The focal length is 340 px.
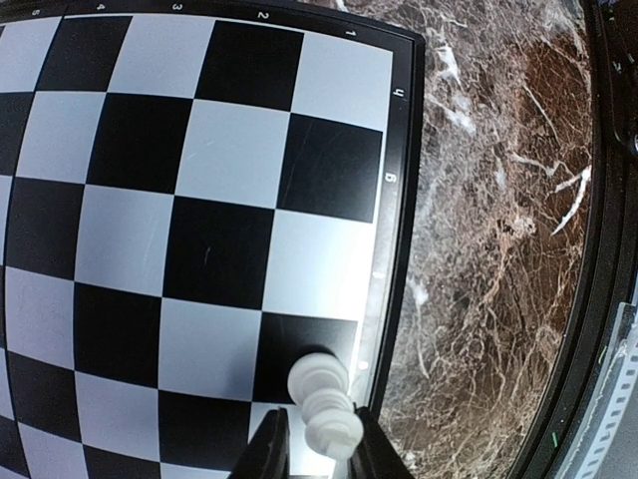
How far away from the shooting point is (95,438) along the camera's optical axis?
0.09 metres

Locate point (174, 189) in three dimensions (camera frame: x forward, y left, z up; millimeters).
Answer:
(98, 41, 16)

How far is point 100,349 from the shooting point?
94 millimetres

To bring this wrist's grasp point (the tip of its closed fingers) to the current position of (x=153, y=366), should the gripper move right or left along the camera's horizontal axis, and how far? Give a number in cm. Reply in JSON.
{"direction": "left", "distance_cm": 5.3}

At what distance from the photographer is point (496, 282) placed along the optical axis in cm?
13.8

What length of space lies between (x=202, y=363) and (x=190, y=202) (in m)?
0.05

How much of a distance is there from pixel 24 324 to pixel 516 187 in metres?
0.21

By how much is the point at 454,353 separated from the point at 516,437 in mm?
81

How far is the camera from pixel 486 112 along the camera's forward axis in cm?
13.5

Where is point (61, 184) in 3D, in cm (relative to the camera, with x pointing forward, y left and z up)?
(9.1, 8.2, 1.9)

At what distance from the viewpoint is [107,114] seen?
93 millimetres

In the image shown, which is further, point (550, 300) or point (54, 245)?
point (550, 300)

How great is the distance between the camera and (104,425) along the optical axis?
94 millimetres

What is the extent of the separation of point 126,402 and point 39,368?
0.04m

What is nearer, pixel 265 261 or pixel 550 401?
pixel 265 261

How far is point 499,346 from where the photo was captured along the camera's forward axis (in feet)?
0.46

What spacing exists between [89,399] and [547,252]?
20.8 cm

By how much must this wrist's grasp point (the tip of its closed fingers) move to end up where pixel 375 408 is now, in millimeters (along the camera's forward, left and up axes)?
(19, -21, -6)

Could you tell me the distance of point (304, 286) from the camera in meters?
0.10

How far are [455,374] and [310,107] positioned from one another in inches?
4.90

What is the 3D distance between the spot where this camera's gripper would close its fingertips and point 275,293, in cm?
4.2

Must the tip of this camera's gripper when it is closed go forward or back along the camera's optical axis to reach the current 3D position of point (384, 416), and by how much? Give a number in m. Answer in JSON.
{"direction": "forward", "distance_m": 0.037}

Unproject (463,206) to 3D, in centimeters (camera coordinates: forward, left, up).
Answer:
(13.3, -6.4, 1.4)

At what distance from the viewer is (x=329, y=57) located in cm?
10.5

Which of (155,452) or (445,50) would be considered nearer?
(155,452)
